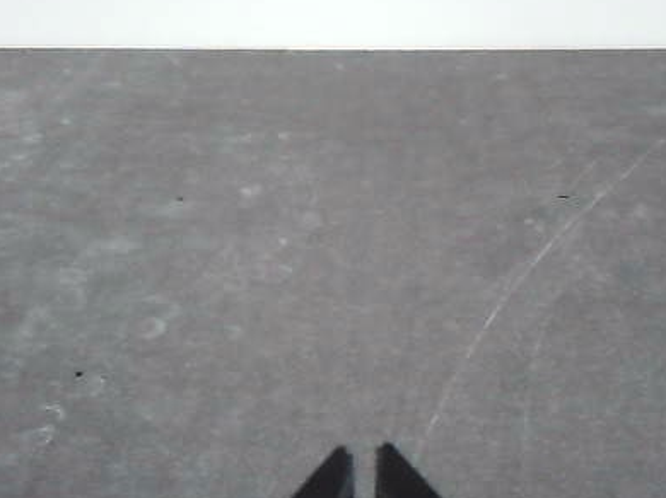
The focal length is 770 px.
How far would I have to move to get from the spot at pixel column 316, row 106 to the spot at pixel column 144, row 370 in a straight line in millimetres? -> Approximately 314 mm.
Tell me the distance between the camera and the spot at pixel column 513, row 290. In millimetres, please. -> The camera is 371 mm from the spot at pixel column 513, row 290.
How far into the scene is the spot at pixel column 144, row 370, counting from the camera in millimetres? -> Roughly 322 mm from the viewpoint.
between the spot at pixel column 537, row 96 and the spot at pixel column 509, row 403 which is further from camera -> The spot at pixel column 537, row 96 is farther.
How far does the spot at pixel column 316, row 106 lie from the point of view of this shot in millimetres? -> Looks like 585 mm.
